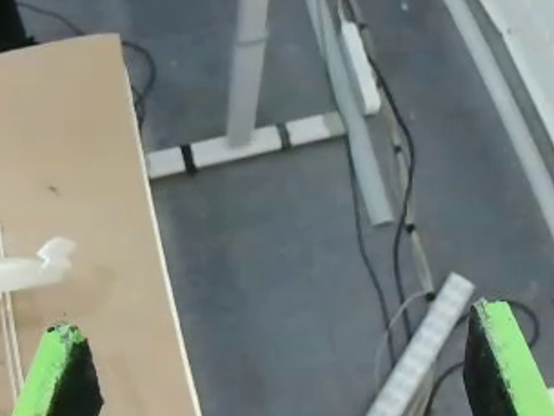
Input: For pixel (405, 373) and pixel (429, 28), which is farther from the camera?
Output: That would be pixel (429, 28).
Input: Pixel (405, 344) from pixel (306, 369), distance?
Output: That's roughly 0.22 metres.
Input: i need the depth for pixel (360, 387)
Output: Somewhere near 1.31 metres.
